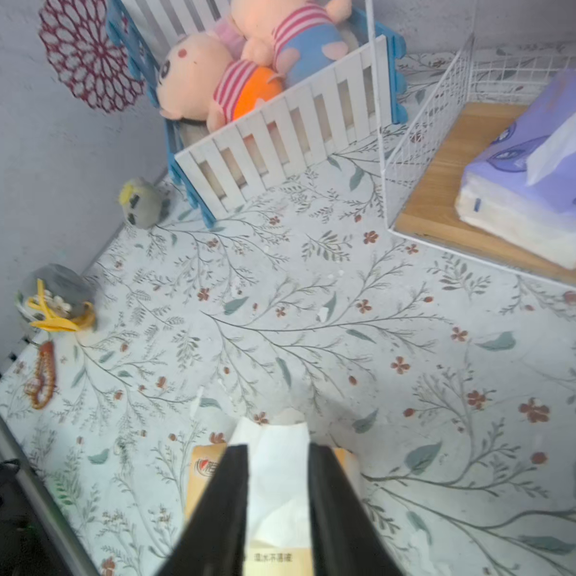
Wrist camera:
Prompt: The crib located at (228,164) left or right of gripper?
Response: left

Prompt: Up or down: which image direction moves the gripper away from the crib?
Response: down

